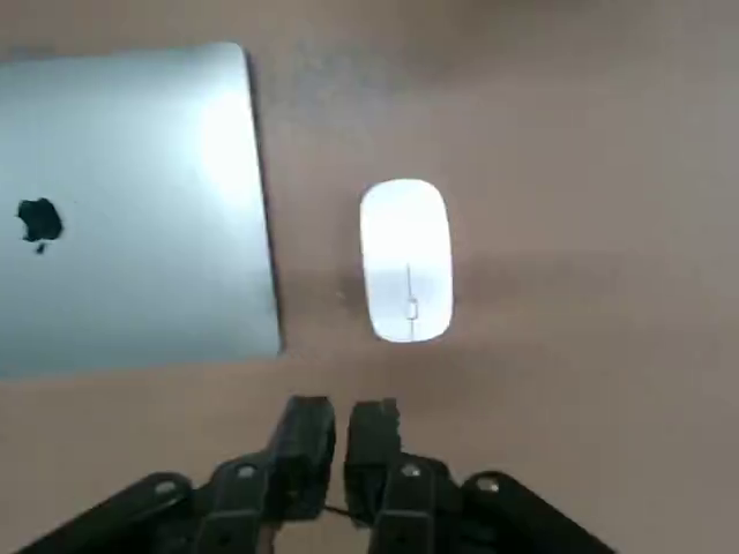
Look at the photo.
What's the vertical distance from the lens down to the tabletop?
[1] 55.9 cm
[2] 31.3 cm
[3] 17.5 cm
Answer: 2
